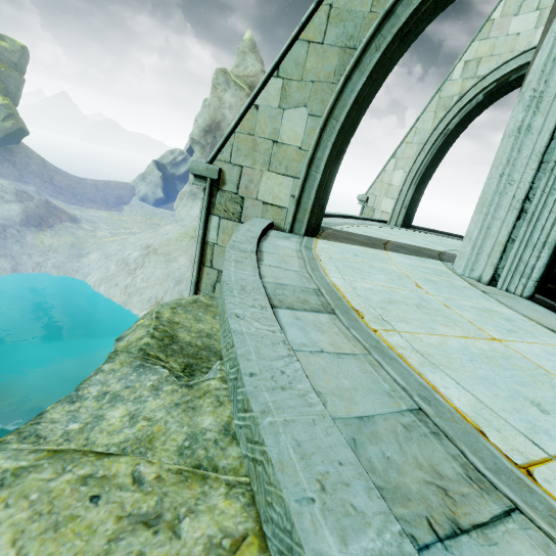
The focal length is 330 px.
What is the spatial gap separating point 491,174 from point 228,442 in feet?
15.2

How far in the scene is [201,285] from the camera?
5.35 metres

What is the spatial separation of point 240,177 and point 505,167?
3.52 meters

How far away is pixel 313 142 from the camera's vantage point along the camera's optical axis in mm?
4241

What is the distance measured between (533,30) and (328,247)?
24.0 feet

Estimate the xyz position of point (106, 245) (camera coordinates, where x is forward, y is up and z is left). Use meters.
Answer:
(39.64, 3.83, 19.99)

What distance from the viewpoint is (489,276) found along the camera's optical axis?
13.4ft

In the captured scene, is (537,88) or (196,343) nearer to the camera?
(196,343)

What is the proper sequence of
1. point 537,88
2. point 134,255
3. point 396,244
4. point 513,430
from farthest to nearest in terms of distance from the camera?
point 134,255, point 396,244, point 537,88, point 513,430

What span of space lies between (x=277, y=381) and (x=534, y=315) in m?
3.34

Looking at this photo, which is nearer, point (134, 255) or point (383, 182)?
point (383, 182)

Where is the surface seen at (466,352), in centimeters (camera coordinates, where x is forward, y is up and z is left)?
(202, -47, -120)

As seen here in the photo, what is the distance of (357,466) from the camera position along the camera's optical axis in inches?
35.7

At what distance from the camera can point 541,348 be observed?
2.37 m

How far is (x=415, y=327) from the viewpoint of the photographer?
2239 millimetres

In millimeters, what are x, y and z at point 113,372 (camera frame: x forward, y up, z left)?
(2376, -659, 1139)

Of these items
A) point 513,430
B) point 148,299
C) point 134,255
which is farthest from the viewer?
point 134,255

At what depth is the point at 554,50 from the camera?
356 cm

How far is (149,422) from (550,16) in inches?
234

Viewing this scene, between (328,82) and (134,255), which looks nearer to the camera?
(328,82)

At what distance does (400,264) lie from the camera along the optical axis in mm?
4267

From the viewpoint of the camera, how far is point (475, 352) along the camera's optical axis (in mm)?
2053

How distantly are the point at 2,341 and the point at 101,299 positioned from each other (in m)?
8.13
